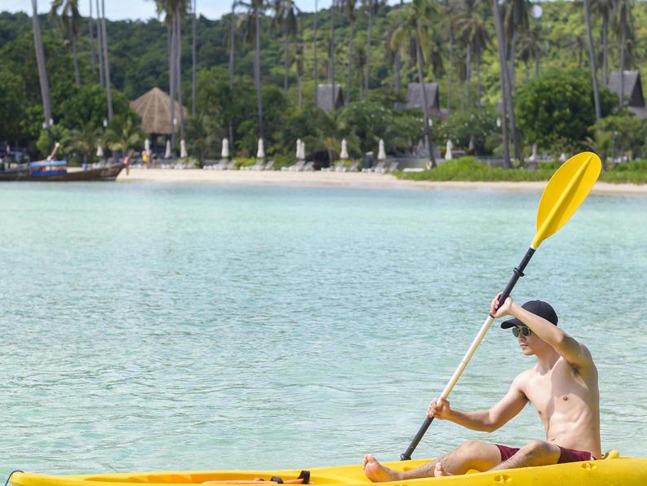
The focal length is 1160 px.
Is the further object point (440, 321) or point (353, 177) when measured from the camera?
point (353, 177)

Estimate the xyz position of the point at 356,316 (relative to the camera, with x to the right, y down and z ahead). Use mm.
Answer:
(399, 884, 13956)

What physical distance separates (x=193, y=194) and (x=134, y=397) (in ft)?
120

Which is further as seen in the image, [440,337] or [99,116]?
[99,116]

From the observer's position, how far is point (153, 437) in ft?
27.1

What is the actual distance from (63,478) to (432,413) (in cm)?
192

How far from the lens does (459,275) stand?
1866cm

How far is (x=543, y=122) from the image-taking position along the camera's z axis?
57.2 metres

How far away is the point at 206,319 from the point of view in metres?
13.8

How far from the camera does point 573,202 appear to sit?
745 cm

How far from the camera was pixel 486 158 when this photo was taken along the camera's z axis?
61.9 metres

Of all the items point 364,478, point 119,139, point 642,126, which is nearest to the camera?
point 364,478

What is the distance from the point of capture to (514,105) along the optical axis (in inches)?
2315

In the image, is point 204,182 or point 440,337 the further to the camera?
point 204,182

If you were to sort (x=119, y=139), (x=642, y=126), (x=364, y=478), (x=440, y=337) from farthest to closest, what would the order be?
1. (x=119, y=139)
2. (x=642, y=126)
3. (x=440, y=337)
4. (x=364, y=478)

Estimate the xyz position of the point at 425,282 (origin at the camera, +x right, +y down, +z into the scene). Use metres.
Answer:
(1.56, 0.60, 17.65)

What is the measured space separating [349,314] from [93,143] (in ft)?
178

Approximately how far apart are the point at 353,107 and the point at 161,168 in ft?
36.4

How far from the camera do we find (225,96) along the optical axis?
68219mm

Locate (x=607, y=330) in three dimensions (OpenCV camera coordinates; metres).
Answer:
(3.21, 0.99, 12.90)

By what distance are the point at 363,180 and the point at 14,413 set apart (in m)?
46.2

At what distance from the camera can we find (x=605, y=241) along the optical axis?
80.9 ft

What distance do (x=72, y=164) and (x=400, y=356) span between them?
57320 mm
